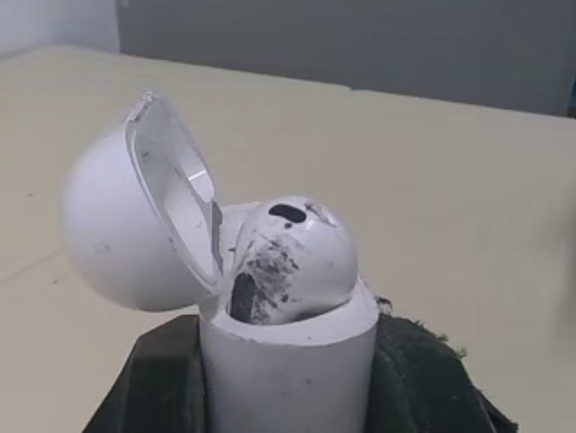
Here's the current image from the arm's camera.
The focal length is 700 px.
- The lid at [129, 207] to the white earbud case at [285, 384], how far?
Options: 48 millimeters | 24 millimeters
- 24 millimeters
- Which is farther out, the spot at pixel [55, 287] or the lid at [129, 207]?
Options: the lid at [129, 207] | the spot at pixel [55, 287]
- the spot at pixel [55, 287]
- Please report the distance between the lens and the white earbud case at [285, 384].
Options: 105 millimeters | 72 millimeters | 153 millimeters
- 72 millimeters
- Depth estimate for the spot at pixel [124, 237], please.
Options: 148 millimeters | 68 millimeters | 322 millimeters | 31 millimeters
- 68 millimeters
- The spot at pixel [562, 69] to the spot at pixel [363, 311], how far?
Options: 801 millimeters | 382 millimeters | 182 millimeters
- 801 millimeters
